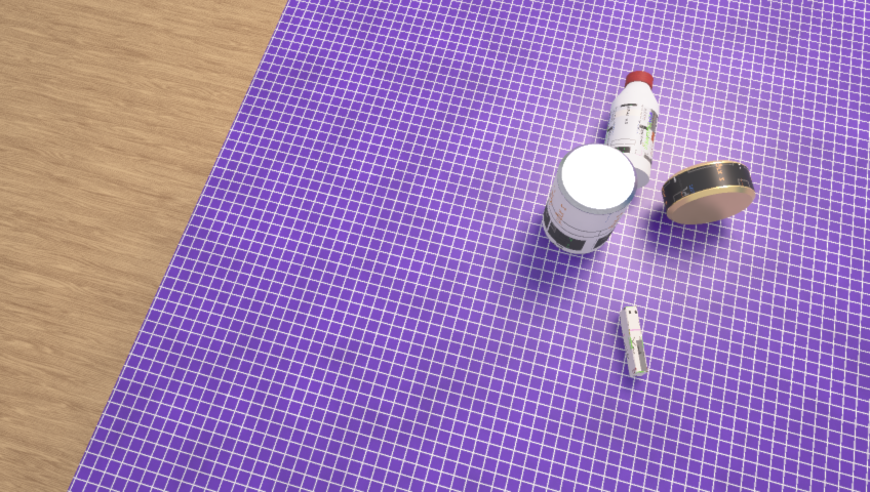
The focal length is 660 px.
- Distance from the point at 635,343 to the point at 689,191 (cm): 15.7 cm
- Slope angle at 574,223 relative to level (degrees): 90 deg
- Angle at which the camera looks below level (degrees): 69 deg
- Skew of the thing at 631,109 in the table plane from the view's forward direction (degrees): 17 deg
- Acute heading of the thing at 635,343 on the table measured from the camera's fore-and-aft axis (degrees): 1 deg
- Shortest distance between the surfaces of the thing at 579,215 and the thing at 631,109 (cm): 1.6 cm
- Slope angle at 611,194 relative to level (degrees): 0 deg
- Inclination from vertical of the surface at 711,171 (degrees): 76 deg
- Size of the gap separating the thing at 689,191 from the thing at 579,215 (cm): 4.7 cm
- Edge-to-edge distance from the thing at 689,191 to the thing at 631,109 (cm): 1.6 cm
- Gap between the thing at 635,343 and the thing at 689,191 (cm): 10.2 cm
